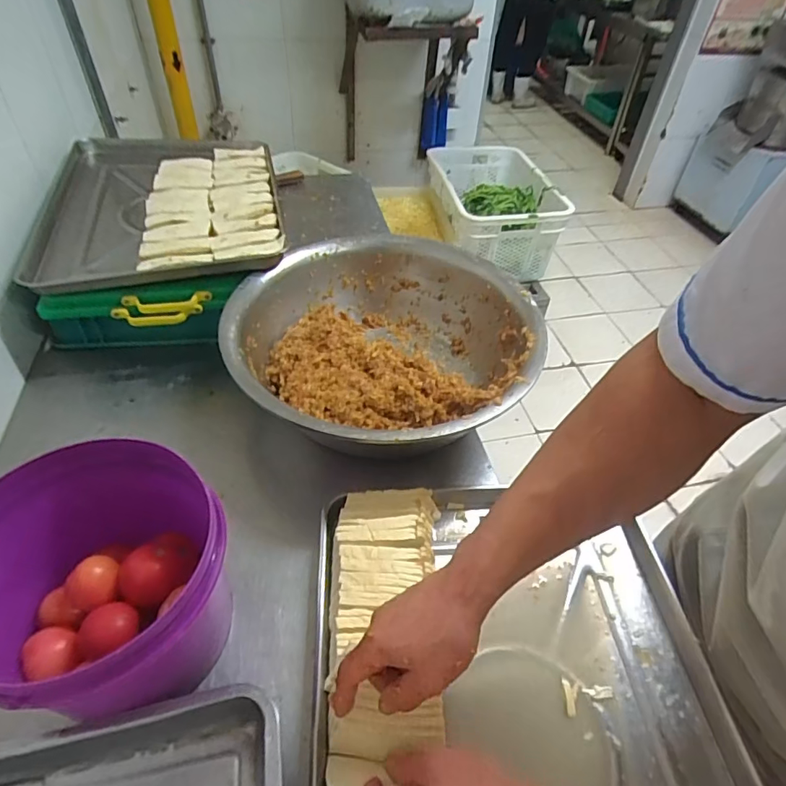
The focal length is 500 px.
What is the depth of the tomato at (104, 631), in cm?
48.3
